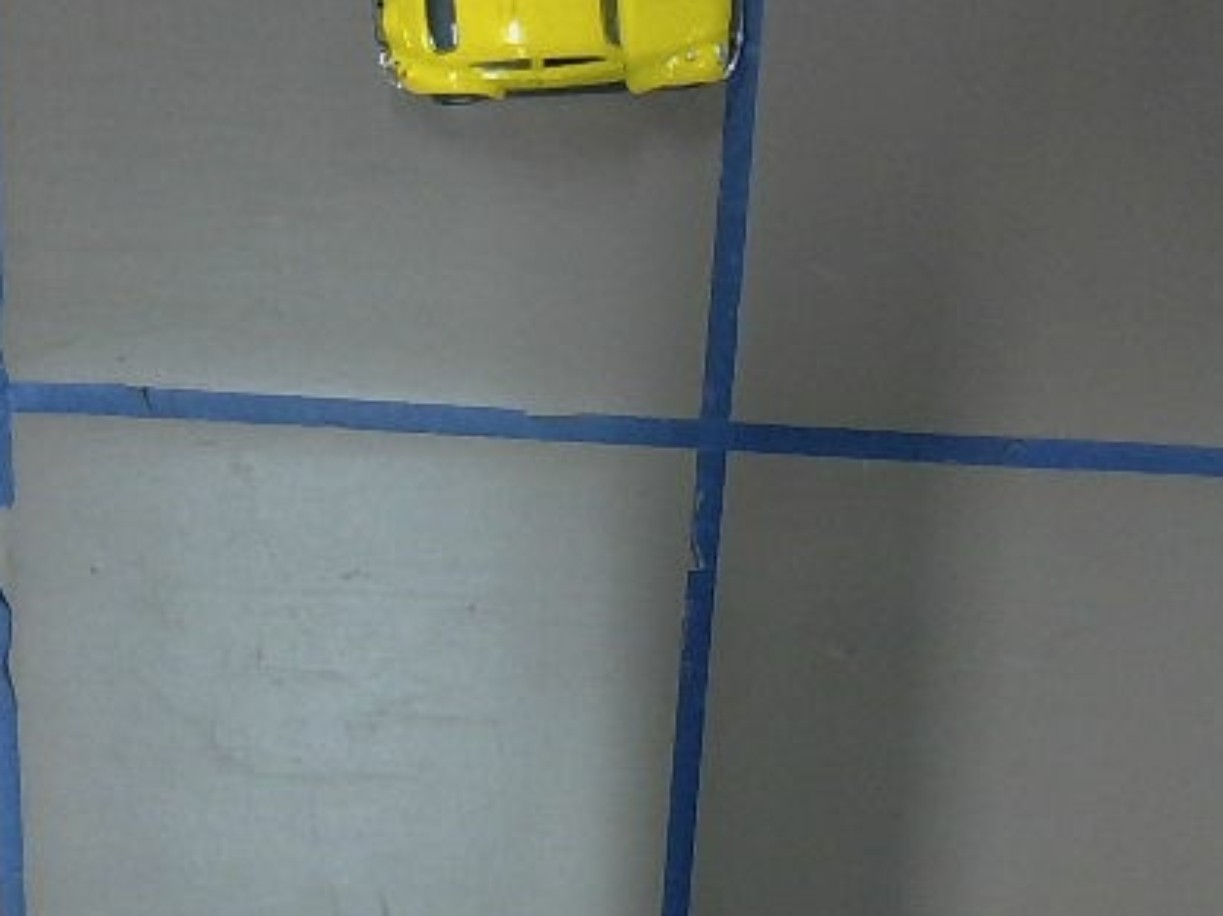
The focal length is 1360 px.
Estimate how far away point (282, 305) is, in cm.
44.7
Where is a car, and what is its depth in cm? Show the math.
Pixel: (519, 10)
Edges: (374, 22), (742, 0)
Size in pixels = sqrt((742 - 374)^2 + (22 - 0)^2) = 369 px
Physical size: about 11.3 cm
Distance from the camera = focal length * physical size / size in pixels = 1360 * 11.3 / 369 = 41.6 cm
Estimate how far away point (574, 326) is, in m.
0.450
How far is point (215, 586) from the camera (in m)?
0.468
